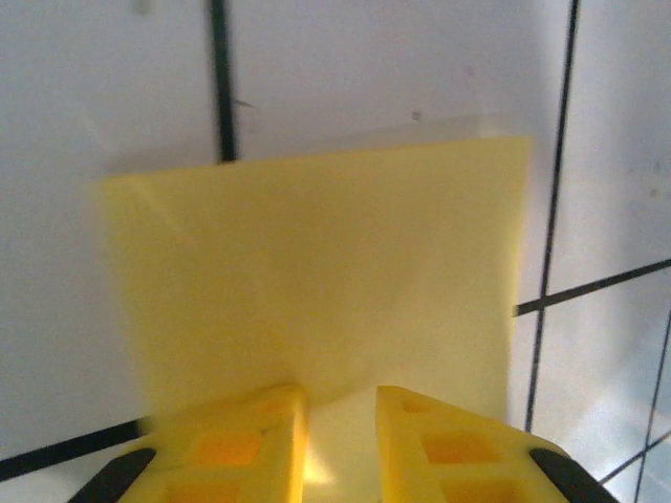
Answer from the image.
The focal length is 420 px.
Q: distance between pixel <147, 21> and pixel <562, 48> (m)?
Just about 0.108 m.
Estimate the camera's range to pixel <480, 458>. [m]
Pixel <480, 458> sits about 0.070 m away.
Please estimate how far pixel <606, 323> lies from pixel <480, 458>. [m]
Somewhere around 0.121 m.
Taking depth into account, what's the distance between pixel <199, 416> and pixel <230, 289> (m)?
0.027 m or so.
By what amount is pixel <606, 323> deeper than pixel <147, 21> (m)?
It's 0.095 m deeper.
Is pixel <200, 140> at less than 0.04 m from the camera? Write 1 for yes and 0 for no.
0
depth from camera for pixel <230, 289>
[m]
It's roughly 0.080 m from the lens.
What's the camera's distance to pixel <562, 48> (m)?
Looks like 0.115 m.
